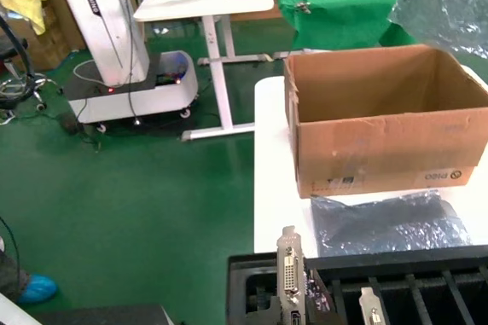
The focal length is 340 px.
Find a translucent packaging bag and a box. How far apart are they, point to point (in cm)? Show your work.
Translucent packaging bag: pixel (420, 220), depth ≈ 53.0 cm
Box: pixel (384, 119), depth ≈ 50.0 cm
Offset in the image plane ≈ 16.8 cm
Depth offset = 53.0 − 50.0 = 3.0 cm
Straight-line distance = √(offset in the image plane² + depth offset²) = √(16.8² + 3.0²) = 17.1 cm
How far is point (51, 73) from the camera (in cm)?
268.7
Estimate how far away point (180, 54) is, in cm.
221.7
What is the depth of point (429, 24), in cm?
33.9
